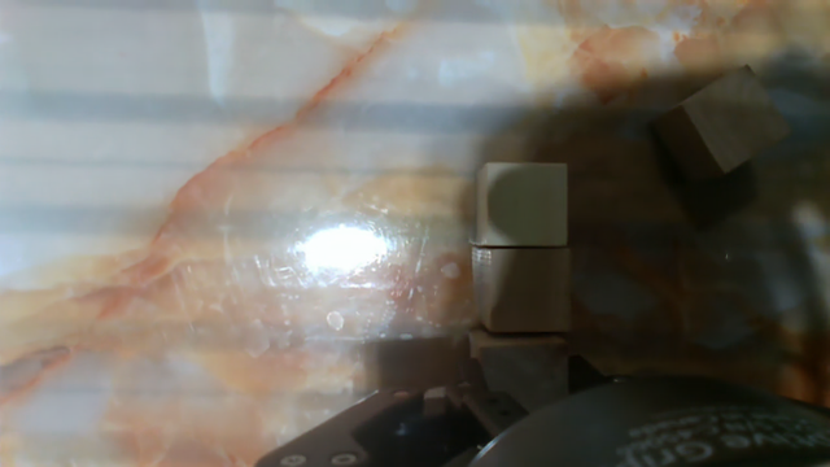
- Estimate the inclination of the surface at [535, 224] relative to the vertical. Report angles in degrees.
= 88
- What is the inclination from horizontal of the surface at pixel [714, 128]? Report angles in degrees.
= 2
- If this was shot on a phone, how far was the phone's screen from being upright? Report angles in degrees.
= 88
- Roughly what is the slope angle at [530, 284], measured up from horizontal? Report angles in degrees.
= 3
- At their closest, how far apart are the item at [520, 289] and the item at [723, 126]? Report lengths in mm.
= 60
